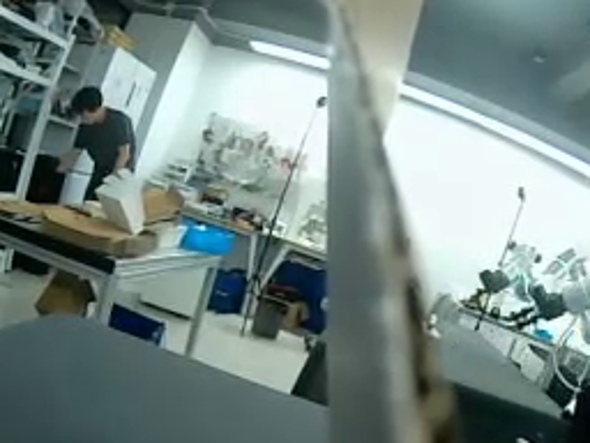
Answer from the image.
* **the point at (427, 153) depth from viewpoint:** 475.5 centimeters
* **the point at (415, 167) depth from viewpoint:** 473.8 centimeters
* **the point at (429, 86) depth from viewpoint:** 442.1 centimeters
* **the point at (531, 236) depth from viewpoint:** 464.9 centimeters
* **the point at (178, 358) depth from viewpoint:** 71.0 centimeters
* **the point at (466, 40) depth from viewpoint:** 430.4 centimeters
